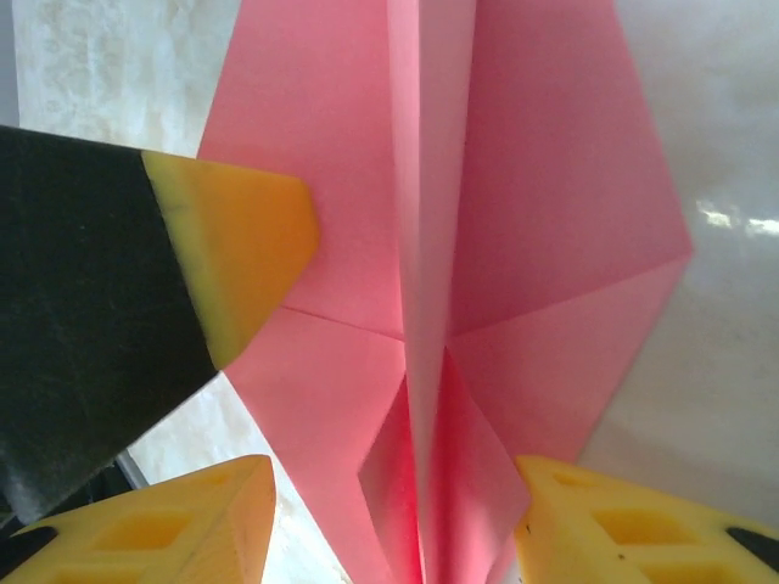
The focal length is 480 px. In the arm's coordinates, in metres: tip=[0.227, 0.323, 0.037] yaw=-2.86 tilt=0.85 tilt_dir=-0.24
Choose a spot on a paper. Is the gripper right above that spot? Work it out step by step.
Paper: at (471, 313)
Spot straight below the gripper: (429, 461)
Error right in the picture ≈ -0.001 m
Error up in the picture ≈ 0.030 m
Picture right, in the arm's axes = (cos(yaw), sin(yaw)) = (cos(-2.86), sin(-2.86)) = (-0.961, -0.278)
Picture up, in the arm's axes = (-sin(yaw), cos(yaw)) = (0.278, -0.961)
Move = error right * picture right + error up * picture up = -0.001 * (-0.961, -0.278) + 0.030 * (0.278, -0.961) = (0.009, -0.029) m
New position = tip + move = (0.227, 0.323) + (0.009, -0.029) = (0.236, 0.294) m
Length of the move = sqrt(0.009^2 + (-0.029)^2) = 0.030 m
Lined up (within 0.02 m)? 0.030 >= 0.02, so no
